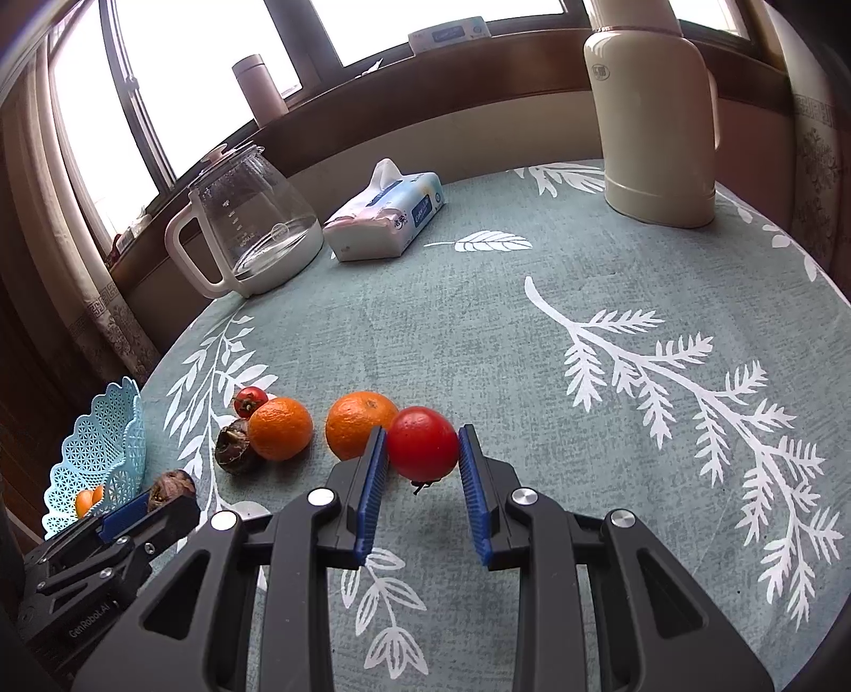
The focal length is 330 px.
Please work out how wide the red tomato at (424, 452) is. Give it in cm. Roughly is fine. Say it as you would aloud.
Three centimetres.

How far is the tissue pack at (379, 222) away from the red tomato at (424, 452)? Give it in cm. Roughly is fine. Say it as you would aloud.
Twenty-five centimetres.

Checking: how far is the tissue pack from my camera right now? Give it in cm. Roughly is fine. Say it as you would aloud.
Twenty-nine centimetres.

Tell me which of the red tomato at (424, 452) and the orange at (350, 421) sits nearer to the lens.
The red tomato.

